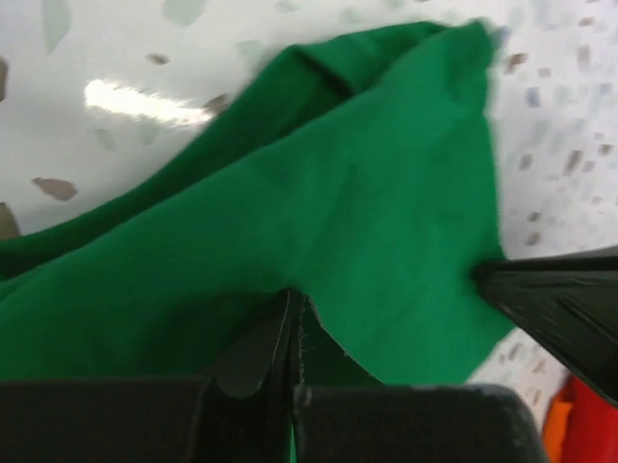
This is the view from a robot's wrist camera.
**Along the viewing direction, how far away is point 72,159 in cm?**
~12.1 centimetres.

**If you measured straight from point 438,159 to point 160,444 with a ruler, what would you get in cm?**
~18.0 centimetres.

**How far from the camera would you say point 179,343 is in cm?**
~13.0 centimetres.

**Tell me how far into the scene point 438,159 sits, measured from the camera. Give it in cm.**
~18.6 centimetres.

**For the log: distance between point 179,343 and point 263,305 in cm?**
~3.1 centimetres.

